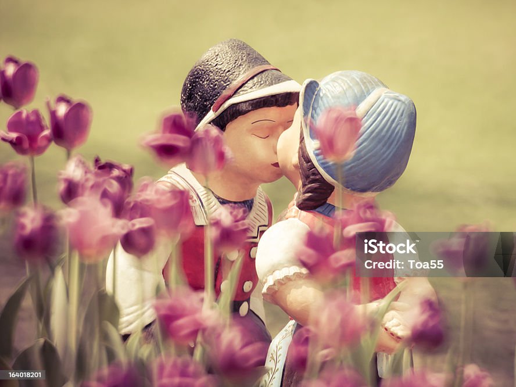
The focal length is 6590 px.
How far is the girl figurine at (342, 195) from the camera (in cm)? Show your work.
Opposite edges: (358, 70), (374, 377)
Actual size ≈ 30.5 cm
Size in pixels = √((374 - 358)² + (377 - 70)²) = 307 px
Depth = focal length × actual size / size in pixels = 6590 × 30.5 / 307 = 654.7 cm
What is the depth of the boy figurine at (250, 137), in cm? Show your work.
Opposite edges: (240, 41), (123, 339)
Actual size ≈ 32.4 cm
Size in pixels = √((240 - 123)² + (339 - 41)²) = 320 px
Depth = focal length × actual size / size in pixels = 6590 × 32.4 / 320 = 667.2 cm
